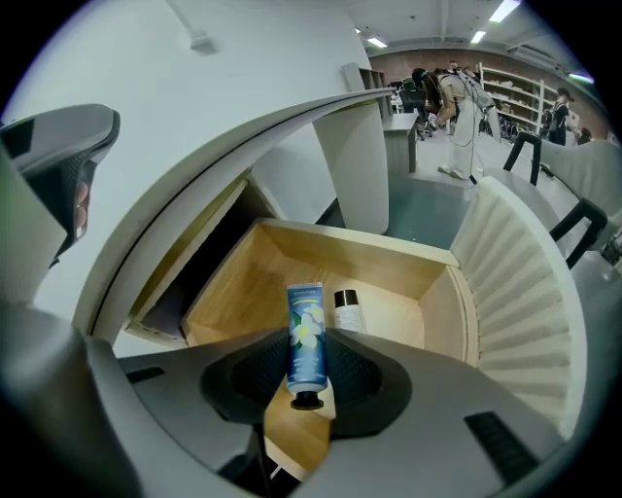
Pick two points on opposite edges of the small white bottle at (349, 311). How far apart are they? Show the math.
Real span ≈ 3.5 cm
Opposite edges: (334, 311), (362, 311)
Span in pixels = 362 − 334 = 28 px
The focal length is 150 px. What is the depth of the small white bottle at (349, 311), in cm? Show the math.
Depth = focal length × real span / span in pixels = 150 × 3.5 / 28 = 18.8 cm
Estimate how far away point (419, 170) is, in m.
1.460
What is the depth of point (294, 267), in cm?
29.2
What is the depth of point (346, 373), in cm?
7.2
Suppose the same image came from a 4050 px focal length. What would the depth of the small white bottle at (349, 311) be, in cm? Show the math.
Depth = focal length × real span / span in pixels = 4050 × 3.5 / 28 = 506.2 cm
